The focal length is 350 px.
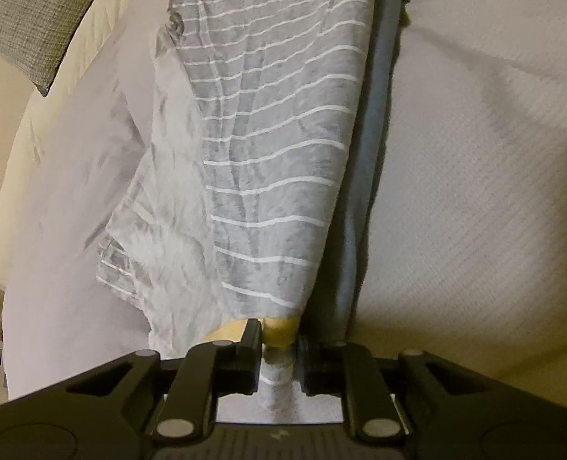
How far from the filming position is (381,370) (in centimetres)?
9.0

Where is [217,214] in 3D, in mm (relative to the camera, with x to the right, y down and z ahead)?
(-40, -10, 214)

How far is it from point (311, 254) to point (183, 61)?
0.233 metres

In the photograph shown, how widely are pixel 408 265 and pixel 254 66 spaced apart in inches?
7.03

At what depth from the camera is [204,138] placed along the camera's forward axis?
0.833 feet

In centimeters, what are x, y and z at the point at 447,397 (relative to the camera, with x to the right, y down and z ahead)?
(3.6, 3.6, 6.5)

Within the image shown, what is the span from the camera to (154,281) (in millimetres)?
245

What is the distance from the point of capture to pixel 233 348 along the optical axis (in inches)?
4.10

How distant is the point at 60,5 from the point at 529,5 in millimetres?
852

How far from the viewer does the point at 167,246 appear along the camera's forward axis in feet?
0.812

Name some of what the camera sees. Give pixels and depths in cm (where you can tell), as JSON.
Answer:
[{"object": "grey cushion", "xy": [35, 8], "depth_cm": 51.6}, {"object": "pale textured cover", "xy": [521, 177]}, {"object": "striped shirt", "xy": [277, 141], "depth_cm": 18.2}, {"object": "blue-grey cloth", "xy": [373, 130], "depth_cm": 15.7}]

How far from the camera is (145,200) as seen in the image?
0.981 ft

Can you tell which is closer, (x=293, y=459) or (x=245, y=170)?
(x=293, y=459)

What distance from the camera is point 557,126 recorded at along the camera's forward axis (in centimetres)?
10.0

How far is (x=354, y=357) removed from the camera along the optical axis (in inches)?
3.73

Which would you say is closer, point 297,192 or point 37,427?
point 37,427

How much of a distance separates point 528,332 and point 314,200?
0.099 metres

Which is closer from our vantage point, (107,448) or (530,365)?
(107,448)
